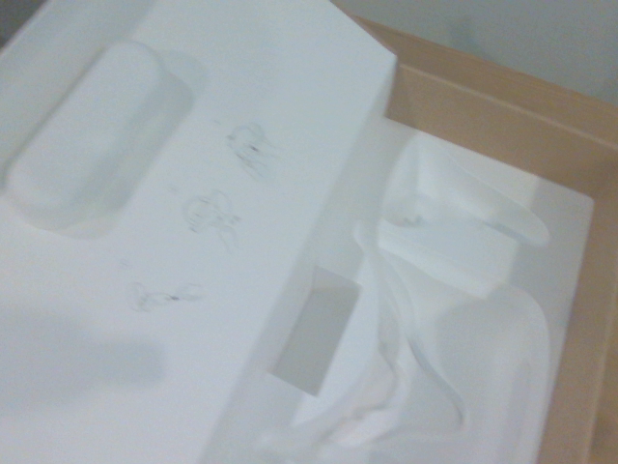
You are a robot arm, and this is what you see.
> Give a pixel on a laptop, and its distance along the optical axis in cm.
not in this picture
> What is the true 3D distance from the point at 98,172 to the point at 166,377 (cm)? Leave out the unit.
10.9
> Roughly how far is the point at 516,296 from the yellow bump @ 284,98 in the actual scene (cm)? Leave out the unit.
not visible
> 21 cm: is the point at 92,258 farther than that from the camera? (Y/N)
Y
